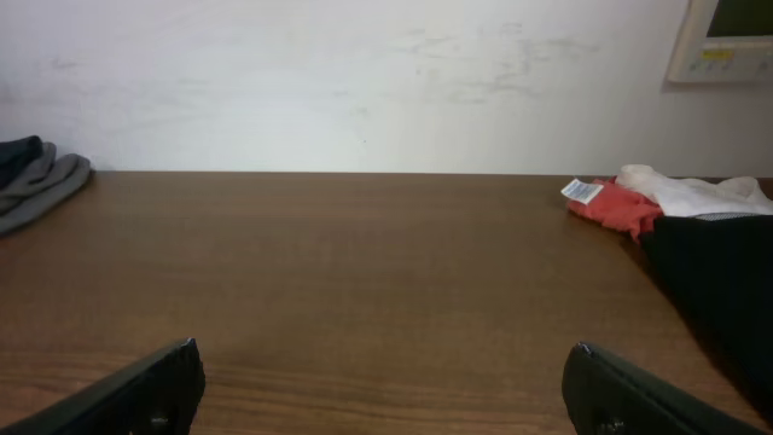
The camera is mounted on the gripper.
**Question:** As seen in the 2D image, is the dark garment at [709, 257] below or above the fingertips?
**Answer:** In the 2D image, the dark garment at [709, 257] is above the fingertips.

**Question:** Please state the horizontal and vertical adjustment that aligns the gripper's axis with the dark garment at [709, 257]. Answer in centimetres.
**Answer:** Move the gripper 30.8 cm to the right and 11.7 cm down.

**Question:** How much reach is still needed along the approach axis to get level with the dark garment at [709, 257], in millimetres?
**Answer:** Still 248 mm.

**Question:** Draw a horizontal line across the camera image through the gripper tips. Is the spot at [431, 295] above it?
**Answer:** Yes.

